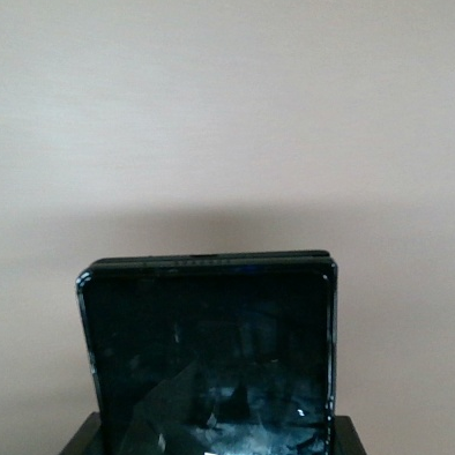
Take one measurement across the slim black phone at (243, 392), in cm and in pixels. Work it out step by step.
Physical span: about 7.1 cm
Edges: (97, 392), (333, 392)
Apparent span = 333 - 97 = 236 px
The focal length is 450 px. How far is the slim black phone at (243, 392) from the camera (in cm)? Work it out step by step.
Depth = focal length * physical span / apparent span = 450 * 7.1 / 236 = 13.5 cm
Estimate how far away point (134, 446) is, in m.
0.14
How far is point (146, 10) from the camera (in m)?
0.21
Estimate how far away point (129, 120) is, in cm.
22.0
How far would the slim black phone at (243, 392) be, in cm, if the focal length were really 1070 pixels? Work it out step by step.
Depth = focal length * physical span / apparent span = 1070 * 7.1 / 236 = 32.2 cm
